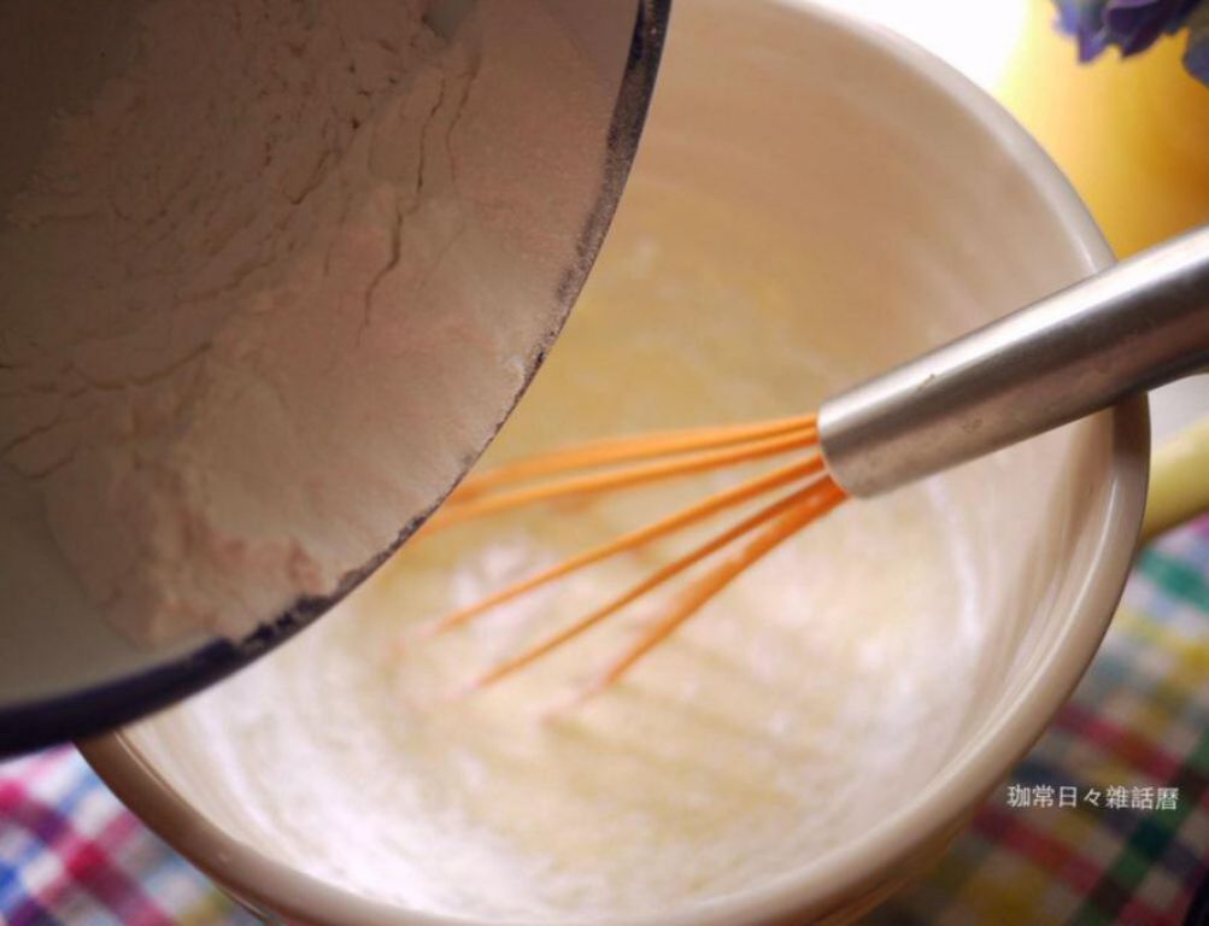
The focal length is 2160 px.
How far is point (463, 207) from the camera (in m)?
0.394
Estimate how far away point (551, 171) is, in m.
0.394
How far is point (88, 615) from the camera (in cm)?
36.8
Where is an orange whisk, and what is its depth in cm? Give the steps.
Location: (646, 469)
Edge pixels: (428, 628), (823, 466)
Apparent size = √((823 − 428)² + (628 − 466)²) = 427 px
Physical size ≈ 9.5 cm
Distance = focal length × physical size / apparent size = 2160 × 9.5 / 427 = 48.1 cm
